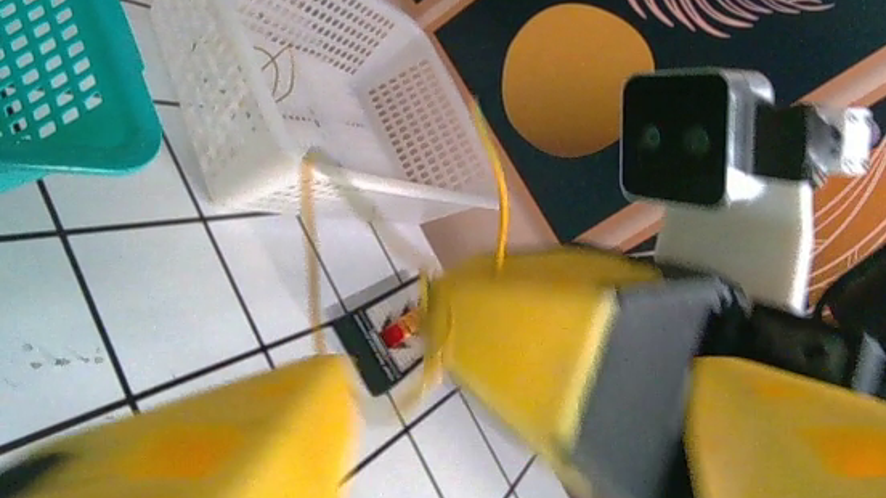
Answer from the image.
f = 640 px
(1) Which side would I find the teal basket seen at column 76, row 108 on relative to my fingers, left or right?
Solution: left
(2) how much further forward from fingertips to the teal basket seen at column 76, row 108
Answer in m. Roughly is fine. Digits only.
Solution: 0.21
